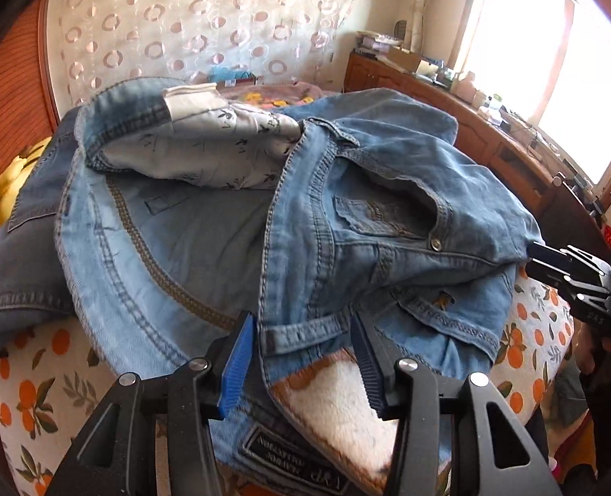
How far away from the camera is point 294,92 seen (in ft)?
3.646

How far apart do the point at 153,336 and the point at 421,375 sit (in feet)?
0.460

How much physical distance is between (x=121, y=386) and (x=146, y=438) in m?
0.020

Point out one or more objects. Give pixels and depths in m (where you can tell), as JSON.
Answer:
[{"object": "metal rivet", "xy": [435, 243], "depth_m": 0.156}, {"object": "jeans", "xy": [390, 181]}]

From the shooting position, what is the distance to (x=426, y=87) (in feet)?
3.850

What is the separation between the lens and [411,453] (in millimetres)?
39

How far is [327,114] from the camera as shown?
314 millimetres

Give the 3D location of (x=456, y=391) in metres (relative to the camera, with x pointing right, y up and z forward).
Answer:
(0.051, -0.048, 0.061)

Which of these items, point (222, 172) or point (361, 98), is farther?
point (361, 98)

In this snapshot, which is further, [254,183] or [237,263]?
[254,183]

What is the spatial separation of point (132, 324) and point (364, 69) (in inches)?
84.03

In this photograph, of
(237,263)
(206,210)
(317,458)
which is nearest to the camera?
(317,458)

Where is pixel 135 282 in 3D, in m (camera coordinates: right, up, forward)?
(-0.116, -0.023, 0.139)

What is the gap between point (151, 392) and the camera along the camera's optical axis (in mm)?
59

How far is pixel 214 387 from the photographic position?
6.6cm

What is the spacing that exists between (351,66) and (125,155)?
2166 mm

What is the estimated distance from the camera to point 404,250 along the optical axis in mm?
146

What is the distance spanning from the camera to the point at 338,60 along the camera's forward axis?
64.03 inches
